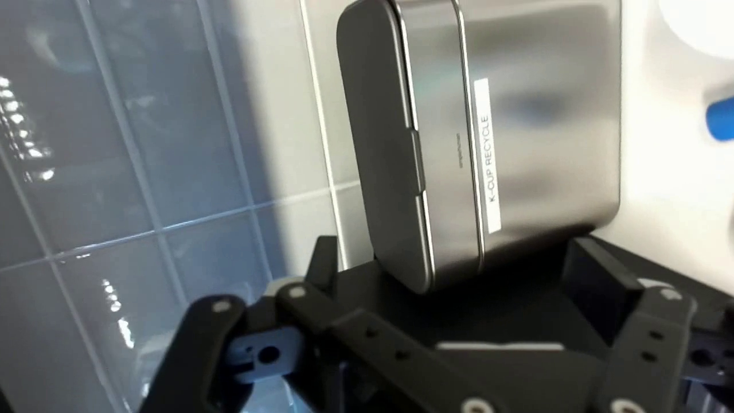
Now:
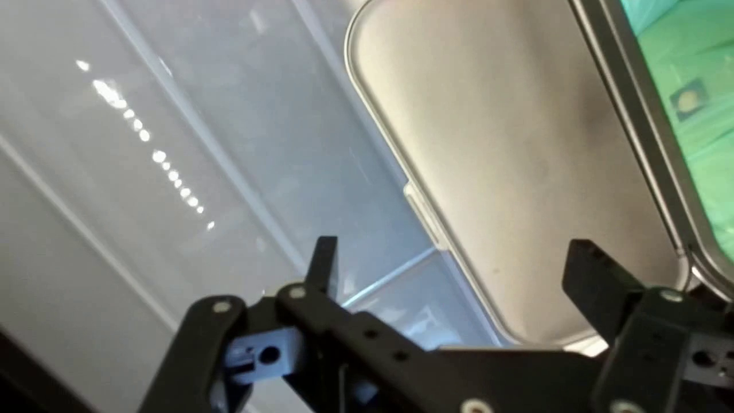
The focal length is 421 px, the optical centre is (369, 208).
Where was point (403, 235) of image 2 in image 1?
[228, 190]
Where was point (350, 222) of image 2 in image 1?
[192, 168]
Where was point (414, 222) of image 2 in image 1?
[238, 184]
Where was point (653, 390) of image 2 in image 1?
on the gripper
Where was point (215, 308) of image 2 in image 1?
on the gripper
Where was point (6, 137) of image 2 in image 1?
out of view
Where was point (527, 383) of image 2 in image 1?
on the gripper
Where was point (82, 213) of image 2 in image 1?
out of view
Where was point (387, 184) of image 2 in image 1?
[227, 152]
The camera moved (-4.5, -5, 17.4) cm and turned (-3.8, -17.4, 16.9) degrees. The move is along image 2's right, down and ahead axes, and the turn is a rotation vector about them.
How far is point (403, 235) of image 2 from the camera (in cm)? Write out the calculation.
Same point in image 1: (228, 190)
Lens distortion: small
With the camera's turn undone = (228, 190) rotated by (3.8, 17.4, -16.9) degrees = (356, 185)
Parallax in y = 185 − 235 = -50 px
Pixels from centre = 185 − 208 = -23 px
Depth = (focal length × move down − pixels from centre × move ahead) ÷ parallax = (421 × (-5) − (-23) × 17.4) ÷ (-50) = (-2105 − (-400.2)) ÷ (-50) = -1704.8 ÷ (-50) = 34.1 cm
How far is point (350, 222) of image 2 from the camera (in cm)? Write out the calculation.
Same point in image 1: (192, 168)
Lens distortion: small
With the camera's turn undone = (192, 168) rotated by (3.8, 17.4, -16.9) degrees = (320, 176)
Parallax in y = 176 − 222 = -46 px
Pixels from centre = 176 − 208 = -32 px
Depth = (focal length × move down − pixels from centre × move ahead) ÷ parallax = (421 × (-5) − (-32) × 17.4) ÷ (-46) = (-2105 − (-556.8)) ÷ (-46) = -1548.2 ÷ (-46) = 33.7 cm
